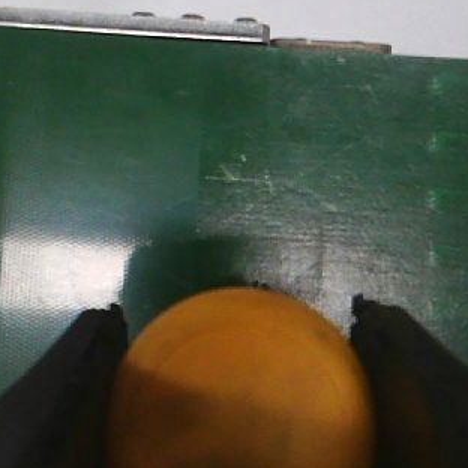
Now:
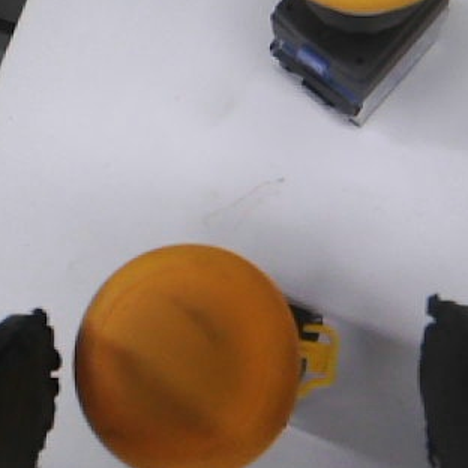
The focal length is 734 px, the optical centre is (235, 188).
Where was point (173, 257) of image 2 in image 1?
out of view
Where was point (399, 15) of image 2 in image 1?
out of view
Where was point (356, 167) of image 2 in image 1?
out of view
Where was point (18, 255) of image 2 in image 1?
out of view
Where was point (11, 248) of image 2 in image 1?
out of view
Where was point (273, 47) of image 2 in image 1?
out of view
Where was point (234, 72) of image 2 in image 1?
out of view
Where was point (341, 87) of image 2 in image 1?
out of view
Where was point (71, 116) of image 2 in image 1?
out of view
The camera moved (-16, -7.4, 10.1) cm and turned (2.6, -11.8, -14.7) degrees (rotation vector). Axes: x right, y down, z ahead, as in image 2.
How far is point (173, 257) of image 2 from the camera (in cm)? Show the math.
Same point in image 1: out of view, so can't triangulate
Depth ≈ 12.5 cm
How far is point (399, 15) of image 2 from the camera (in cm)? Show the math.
Same point in image 1: out of view, so can't triangulate
Depth ≈ 14.9 cm
